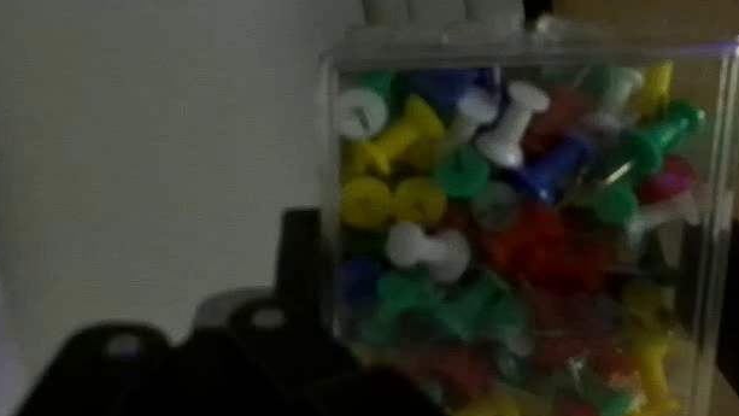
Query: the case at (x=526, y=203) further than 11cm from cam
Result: Yes.
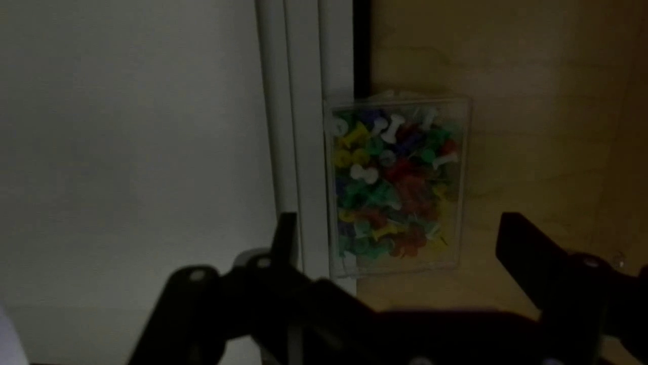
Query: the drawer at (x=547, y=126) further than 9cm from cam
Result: Yes.
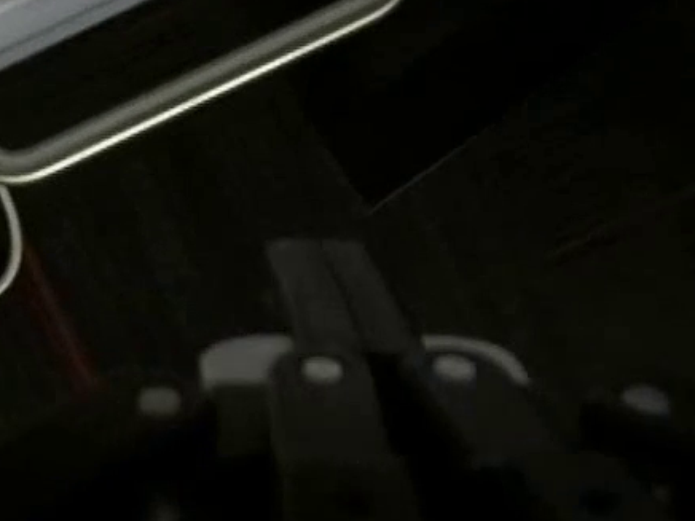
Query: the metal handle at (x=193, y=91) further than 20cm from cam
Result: Yes.
